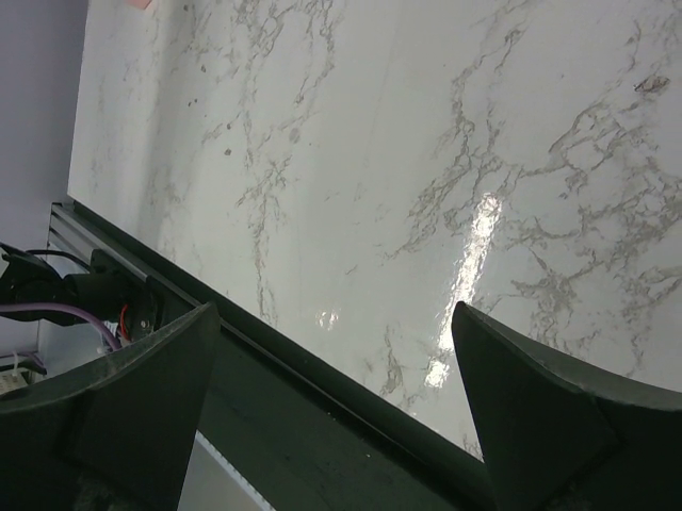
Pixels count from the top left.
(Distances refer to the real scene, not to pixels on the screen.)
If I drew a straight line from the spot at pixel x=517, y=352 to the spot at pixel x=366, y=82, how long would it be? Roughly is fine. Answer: About 262 mm.
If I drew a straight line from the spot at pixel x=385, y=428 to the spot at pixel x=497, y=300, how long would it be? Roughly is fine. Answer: About 130 mm.
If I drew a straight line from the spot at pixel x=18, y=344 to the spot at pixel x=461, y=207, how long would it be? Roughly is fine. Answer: About 845 mm.
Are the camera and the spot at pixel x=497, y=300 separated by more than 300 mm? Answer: Nope.
